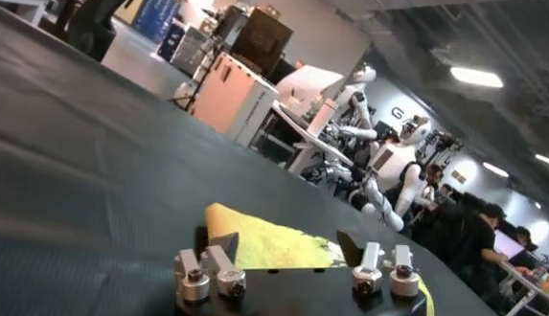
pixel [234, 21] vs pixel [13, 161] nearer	pixel [13, 161]
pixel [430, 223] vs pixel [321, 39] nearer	pixel [430, 223]
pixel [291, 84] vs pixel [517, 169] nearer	pixel [291, 84]
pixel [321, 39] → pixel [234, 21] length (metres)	3.95
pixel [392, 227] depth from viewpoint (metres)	1.91
